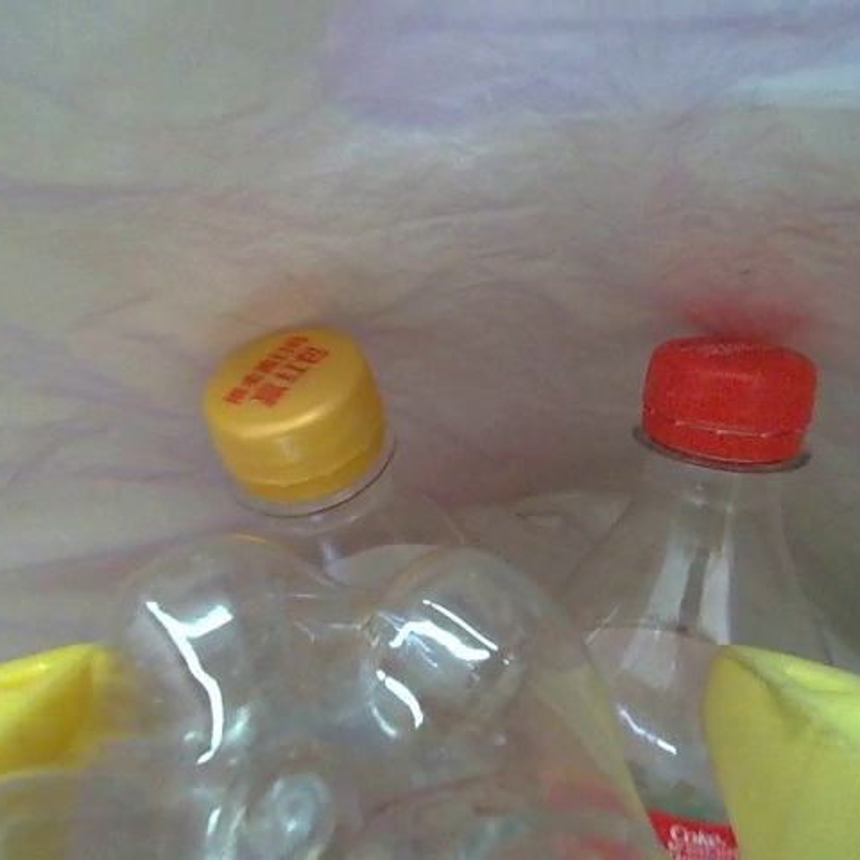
Measuring the gap starting at the gripper and ending at the red-capped bottle @ (726, 404), which direction would the ruler point, from the camera's view, left or right?
Answer: Right
If something is placed just right of the red-capped bottle @ (726, 404) in the picture, is it on the side of the red-capped bottle @ (726, 404) that faces the yellow-capped bottle @ (296, 416)?
Answer: No
